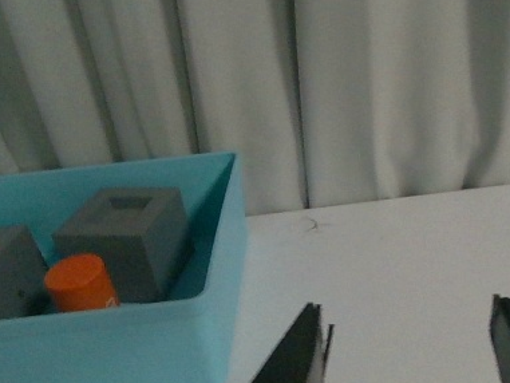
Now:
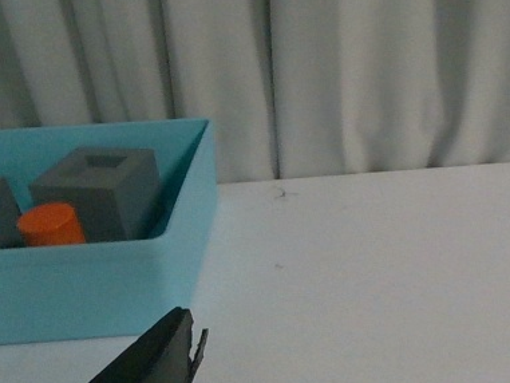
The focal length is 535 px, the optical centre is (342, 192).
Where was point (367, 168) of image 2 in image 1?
[400, 192]
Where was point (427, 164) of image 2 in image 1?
[463, 185]
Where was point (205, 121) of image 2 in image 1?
[232, 154]
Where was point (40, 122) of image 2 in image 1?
[59, 163]
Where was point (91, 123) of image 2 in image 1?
[112, 162]
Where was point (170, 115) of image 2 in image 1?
[194, 147]
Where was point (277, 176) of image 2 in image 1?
[307, 205]
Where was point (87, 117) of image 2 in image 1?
[107, 153]
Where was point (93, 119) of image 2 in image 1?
[113, 156]
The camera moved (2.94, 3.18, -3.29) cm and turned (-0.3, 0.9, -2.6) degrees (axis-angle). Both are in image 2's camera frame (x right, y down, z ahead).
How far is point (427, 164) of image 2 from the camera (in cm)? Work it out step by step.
In image 1: (463, 185)
Lens distortion: small
Without the rotation = (463, 185) rotated by (0.3, -0.9, 2.6) degrees = (454, 188)
Shift in x = 454 - 427 = 27 px
Pixels from centre = 454 - 342 = 112 px
Depth = (focal length × move right - pixels from centre × move ahead) / shift = (535 × 2.94 - 112 × (-3.29)) / 27 = (1572.9 - (-368.48)) / 27 = 1941.38 / 27 = 71.9 cm
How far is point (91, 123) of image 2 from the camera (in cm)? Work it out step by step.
In image 1: (112, 162)
Lens distortion: small
Without the rotation = (112, 162) rotated by (0.3, -0.9, 2.6) degrees = (104, 148)
Shift in y = 148 - 123 = 25 px
Pixels from centre = 148 - 192 = -44 px
Depth = (focal length × move down - pixels from centre × move ahead) / shift = (535 × 3.18 - (-44) × (-3.29)) / 25 = (1701.3 - 144.76) / 25 = 1556.54 / 25 = 62.3 cm
